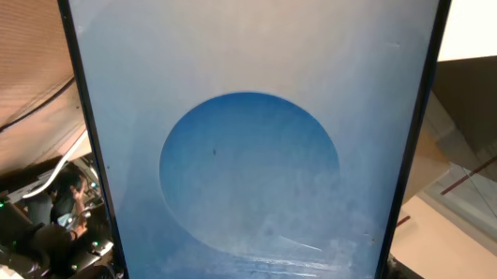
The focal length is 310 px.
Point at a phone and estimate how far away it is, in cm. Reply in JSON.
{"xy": [254, 93], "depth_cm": 7.0}
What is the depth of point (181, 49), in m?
0.067
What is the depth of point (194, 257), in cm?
8.8
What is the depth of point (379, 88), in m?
0.069
